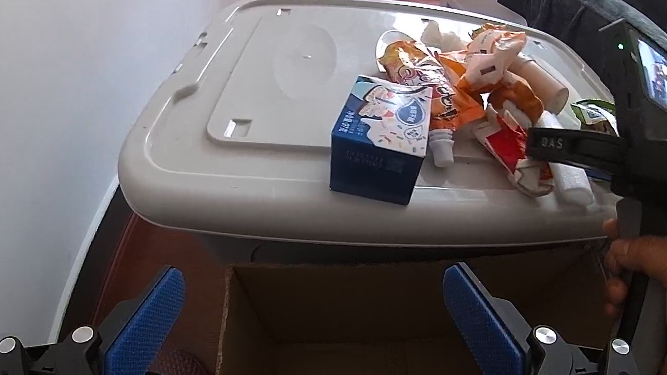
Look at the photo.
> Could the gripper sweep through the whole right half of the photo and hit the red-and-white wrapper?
yes
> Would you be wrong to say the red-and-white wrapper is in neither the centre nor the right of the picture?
yes
